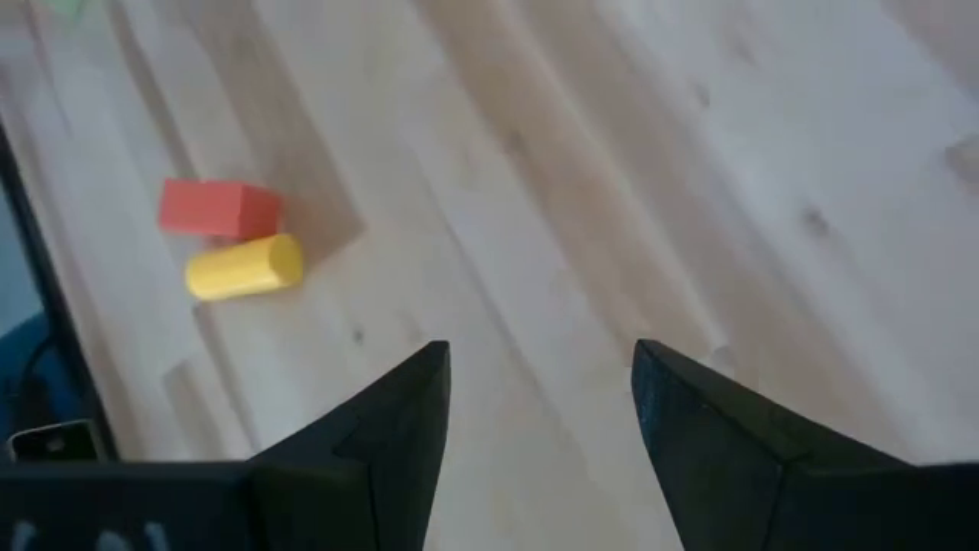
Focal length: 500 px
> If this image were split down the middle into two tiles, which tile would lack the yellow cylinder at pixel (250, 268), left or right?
right
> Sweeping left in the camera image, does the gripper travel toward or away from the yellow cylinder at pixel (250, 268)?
toward
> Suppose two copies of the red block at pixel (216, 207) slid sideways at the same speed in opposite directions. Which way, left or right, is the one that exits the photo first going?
left
